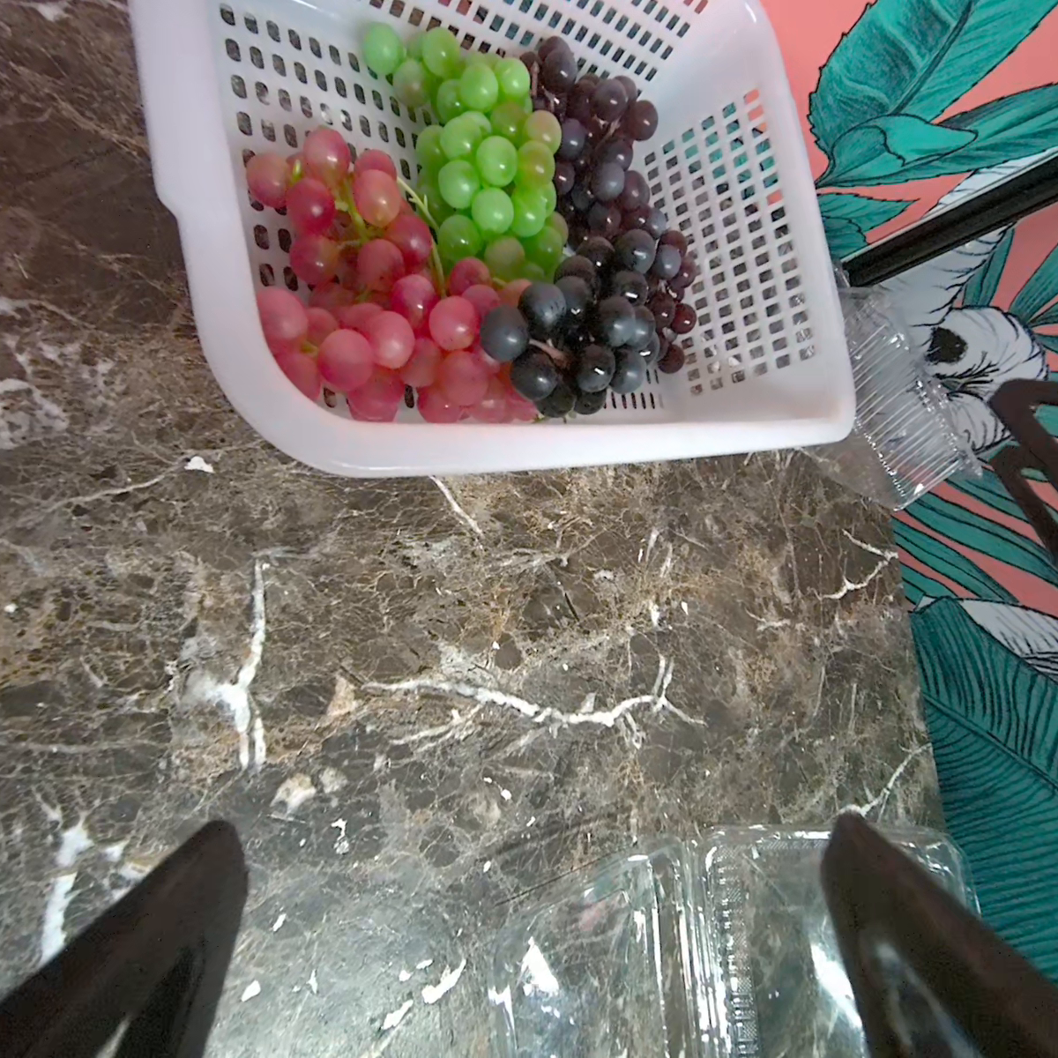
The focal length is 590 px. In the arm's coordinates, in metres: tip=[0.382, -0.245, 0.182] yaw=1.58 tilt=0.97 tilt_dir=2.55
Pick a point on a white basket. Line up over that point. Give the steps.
White basket: at (257, 71)
Where the gripper would land: (247, 764)
Offset right in the image: about -0.031 m
Offset up in the image: about 0.267 m
Image right, in the arm's axes = (cos(yaw), sin(yaw)) = (cos(1.58), sin(1.58)) = (-0.009, 1.000)
Image up, in the arm's axes = (-sin(yaw), cos(yaw)) = (-1.000, -0.009)
Move = offset right * image right + offset up * image up = -0.031 * (-0.009, 1.000) + 0.267 * (-1.000, -0.009) = (-0.267, -0.033) m
Goal = tip + move = (0.382, -0.245) + (-0.267, -0.033) = (0.115, -0.278) m
Distance to move = sqrt((-0.267)^2 + (-0.033)^2) = 0.269 m
Lined up before the move (within 0.02 m)? 0.269 >= 0.02, so no
